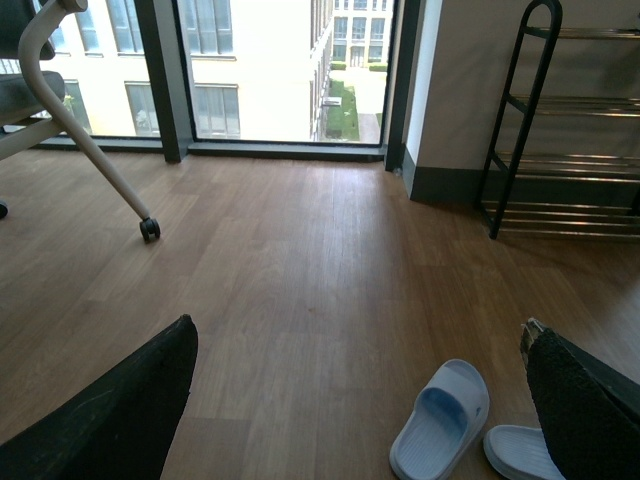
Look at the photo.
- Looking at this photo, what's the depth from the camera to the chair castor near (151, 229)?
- Depth: 102.1 centimeters.
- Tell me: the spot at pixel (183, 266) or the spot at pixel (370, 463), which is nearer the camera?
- I'd say the spot at pixel (370, 463).
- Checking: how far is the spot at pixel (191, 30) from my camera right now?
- The camera is 146.8 centimeters from the spot at pixel (191, 30).
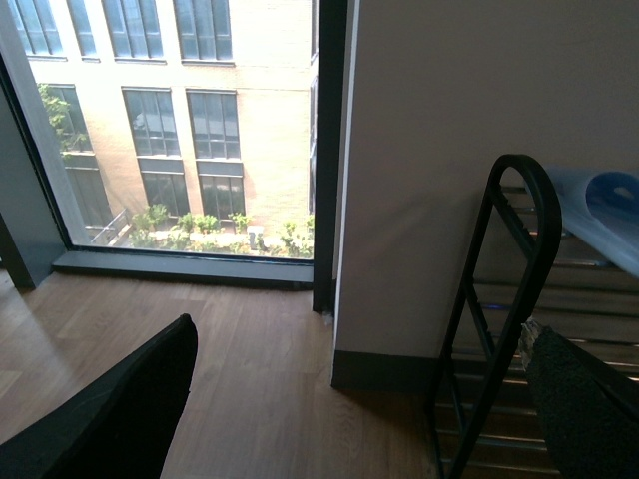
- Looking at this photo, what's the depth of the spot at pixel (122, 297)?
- Depth: 107.8 centimeters.
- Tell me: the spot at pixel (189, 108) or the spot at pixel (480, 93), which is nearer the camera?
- I'd say the spot at pixel (480, 93).
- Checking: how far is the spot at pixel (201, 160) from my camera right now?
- The camera is 94.9 centimeters from the spot at pixel (201, 160).
